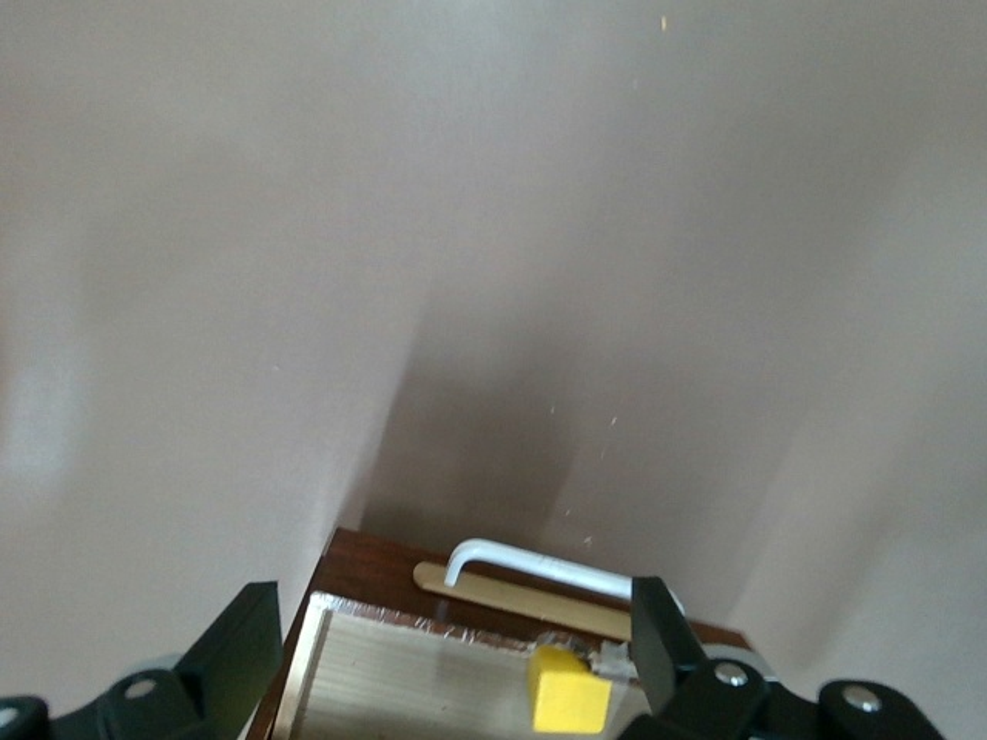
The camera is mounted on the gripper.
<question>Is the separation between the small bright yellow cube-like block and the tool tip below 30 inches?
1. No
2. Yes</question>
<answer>2. Yes</answer>
